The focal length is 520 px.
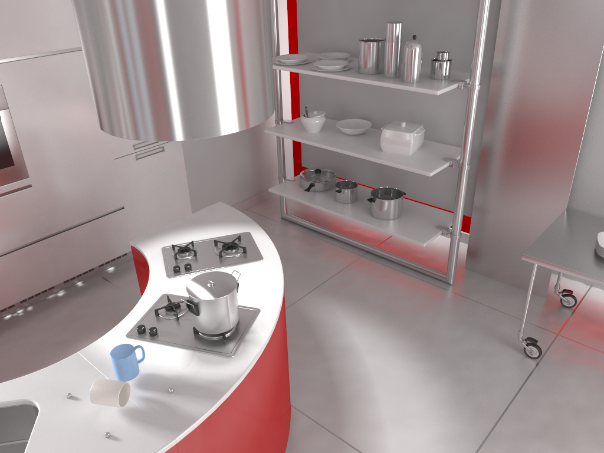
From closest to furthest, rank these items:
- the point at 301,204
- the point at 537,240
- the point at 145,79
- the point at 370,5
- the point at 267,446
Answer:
the point at 145,79 → the point at 267,446 → the point at 537,240 → the point at 370,5 → the point at 301,204

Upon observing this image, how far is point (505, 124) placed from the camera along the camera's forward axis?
334 centimetres

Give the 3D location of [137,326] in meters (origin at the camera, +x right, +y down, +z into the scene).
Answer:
(-0.64, 0.39, 2.03)

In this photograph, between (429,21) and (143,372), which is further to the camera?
(429,21)

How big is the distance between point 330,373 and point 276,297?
1023 millimetres

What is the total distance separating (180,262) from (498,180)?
222cm

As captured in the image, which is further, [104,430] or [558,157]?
[558,157]

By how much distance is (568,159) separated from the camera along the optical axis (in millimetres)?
3166

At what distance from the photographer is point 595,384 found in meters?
2.90

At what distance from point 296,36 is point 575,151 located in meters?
2.63

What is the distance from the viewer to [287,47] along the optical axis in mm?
4795

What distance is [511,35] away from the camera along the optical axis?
10.2 feet

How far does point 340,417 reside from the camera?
275 centimetres

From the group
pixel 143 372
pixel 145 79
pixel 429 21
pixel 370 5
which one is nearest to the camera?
pixel 145 79

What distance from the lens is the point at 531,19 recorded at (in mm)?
3014

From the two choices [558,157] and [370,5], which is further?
[370,5]

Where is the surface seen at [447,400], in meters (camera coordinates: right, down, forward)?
(0.79, 0.94, 2.83)

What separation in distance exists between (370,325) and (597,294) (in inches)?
64.3

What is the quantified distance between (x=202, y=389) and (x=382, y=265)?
2.48m

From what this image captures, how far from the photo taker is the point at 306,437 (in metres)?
2.65

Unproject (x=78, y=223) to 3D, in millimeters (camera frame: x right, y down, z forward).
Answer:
(-1602, -23, 3754)

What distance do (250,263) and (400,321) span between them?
4.58 ft

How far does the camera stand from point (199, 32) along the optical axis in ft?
5.07
